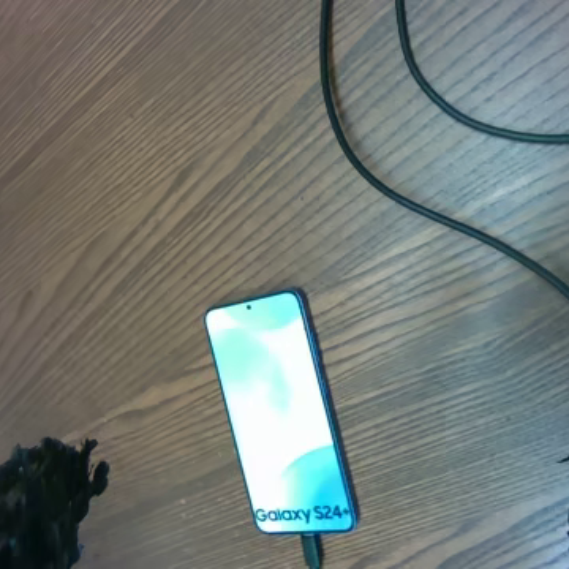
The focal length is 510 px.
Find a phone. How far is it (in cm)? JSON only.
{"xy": [261, 337], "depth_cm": 33.5}
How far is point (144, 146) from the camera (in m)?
0.363
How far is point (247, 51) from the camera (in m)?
0.328
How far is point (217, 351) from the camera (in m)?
0.349
